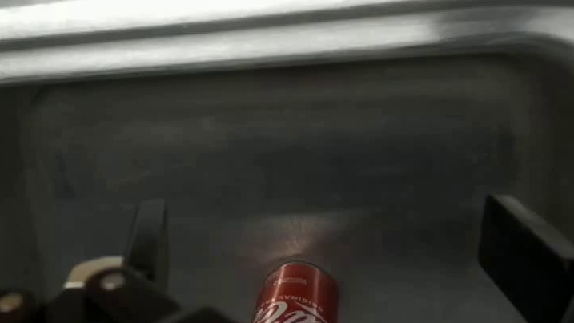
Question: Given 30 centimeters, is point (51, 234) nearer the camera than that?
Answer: No.

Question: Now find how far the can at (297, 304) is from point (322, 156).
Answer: 10.0 centimeters.

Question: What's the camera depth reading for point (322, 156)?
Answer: 40.4 centimeters.

